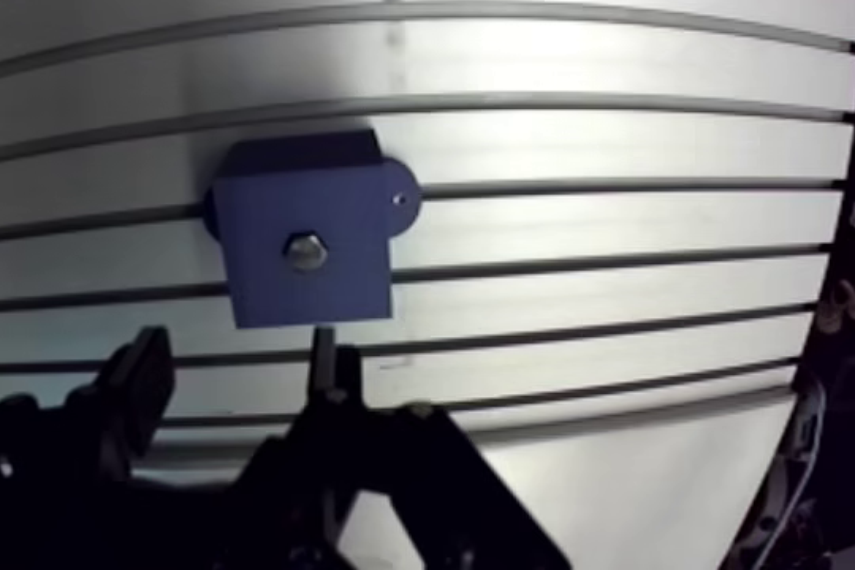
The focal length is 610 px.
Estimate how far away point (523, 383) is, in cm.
39.1
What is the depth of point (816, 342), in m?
1.56
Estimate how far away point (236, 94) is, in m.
0.30
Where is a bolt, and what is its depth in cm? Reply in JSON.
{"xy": [304, 250], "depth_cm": 26.6}
